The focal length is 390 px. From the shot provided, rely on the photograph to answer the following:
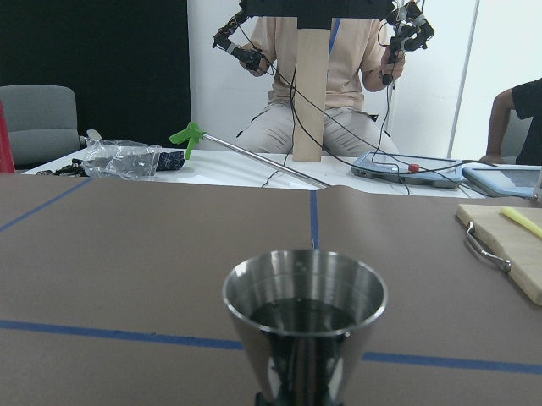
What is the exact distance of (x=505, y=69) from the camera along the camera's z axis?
236.1 centimetres

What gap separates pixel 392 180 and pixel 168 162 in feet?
2.07

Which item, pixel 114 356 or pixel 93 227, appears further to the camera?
pixel 93 227

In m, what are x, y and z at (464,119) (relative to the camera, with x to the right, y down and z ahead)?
(1.215, -0.540, 2.478)

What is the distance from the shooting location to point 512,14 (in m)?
2.25

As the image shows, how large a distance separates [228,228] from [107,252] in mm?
151

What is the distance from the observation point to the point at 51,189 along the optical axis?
0.66 metres

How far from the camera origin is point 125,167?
3.211 ft

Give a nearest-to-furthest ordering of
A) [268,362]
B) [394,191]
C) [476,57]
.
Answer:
[268,362]
[394,191]
[476,57]

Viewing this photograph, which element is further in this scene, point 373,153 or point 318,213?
point 373,153

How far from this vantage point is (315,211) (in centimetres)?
59.0

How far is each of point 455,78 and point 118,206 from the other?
2.38m

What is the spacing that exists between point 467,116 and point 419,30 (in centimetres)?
151.5

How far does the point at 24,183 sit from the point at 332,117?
1.17 m

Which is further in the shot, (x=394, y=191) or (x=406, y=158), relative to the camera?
(x=406, y=158)

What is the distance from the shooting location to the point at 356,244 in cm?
49.1

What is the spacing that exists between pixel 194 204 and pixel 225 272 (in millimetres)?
214

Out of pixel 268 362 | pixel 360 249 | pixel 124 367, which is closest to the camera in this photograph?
pixel 268 362

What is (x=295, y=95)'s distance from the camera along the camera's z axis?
121.6 cm

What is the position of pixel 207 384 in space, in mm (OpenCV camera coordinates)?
(-45, 127, 278)

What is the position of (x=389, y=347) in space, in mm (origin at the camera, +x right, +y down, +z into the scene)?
(96, 115, 318)

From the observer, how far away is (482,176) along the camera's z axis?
106.2 cm

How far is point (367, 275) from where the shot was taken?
0.22 meters
